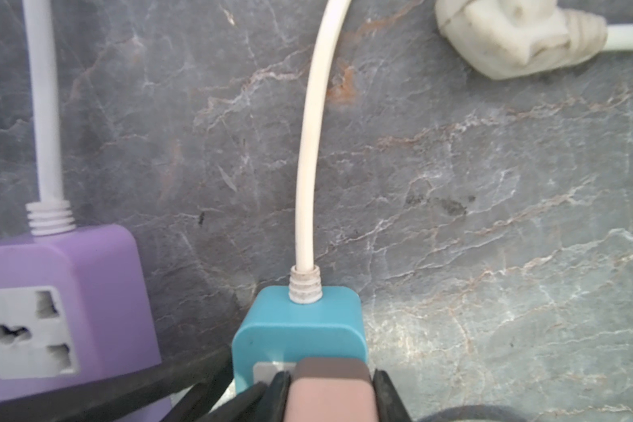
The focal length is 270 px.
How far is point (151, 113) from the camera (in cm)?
11.2
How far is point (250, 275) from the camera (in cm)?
12.4
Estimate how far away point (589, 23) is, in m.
0.09
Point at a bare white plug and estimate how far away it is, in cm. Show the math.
Position in the image: (513, 37)
Endpoints: (448, 39), (606, 39)
Size in pixels = 606 - 448 = 158 px
Physical size ~ 5.1 cm
Depth = focal length * physical size / size in pixels = 270 * 5.1 / 158 = 8.7 cm
